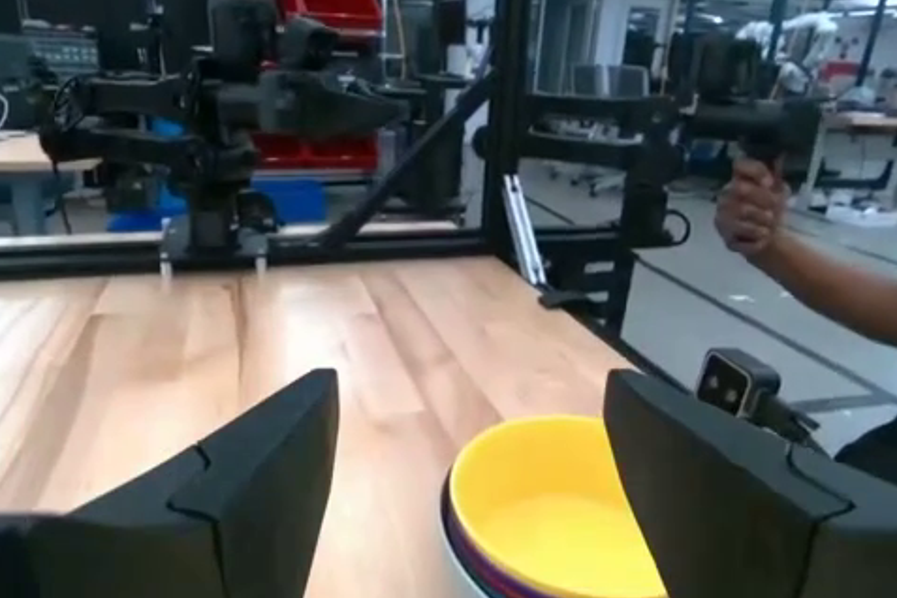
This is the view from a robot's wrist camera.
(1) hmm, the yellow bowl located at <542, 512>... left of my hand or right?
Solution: right
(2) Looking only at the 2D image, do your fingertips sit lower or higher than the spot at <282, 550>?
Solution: higher
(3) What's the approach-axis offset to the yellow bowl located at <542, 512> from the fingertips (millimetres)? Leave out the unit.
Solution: 156
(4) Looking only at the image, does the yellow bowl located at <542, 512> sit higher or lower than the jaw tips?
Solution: lower
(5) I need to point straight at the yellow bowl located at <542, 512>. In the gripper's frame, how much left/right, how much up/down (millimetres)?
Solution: right: 51, then down: 153
